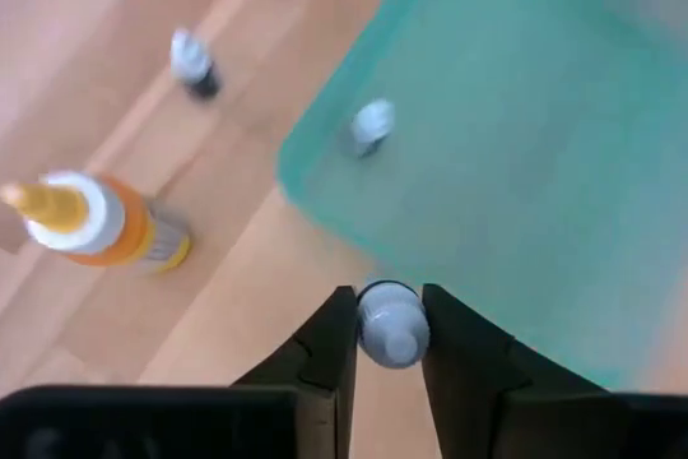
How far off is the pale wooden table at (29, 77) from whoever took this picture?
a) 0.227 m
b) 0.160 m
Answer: a) 0.227 m
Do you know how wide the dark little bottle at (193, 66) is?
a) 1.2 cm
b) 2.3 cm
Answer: b) 2.3 cm
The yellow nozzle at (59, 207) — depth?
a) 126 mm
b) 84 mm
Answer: a) 126 mm
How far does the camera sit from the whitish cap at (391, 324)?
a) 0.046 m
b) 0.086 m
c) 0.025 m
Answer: b) 0.086 m
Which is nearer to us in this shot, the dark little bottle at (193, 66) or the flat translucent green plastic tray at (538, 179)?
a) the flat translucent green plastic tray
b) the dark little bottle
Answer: b) the dark little bottle
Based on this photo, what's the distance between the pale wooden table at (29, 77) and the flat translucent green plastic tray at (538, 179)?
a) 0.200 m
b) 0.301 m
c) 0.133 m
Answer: b) 0.301 m
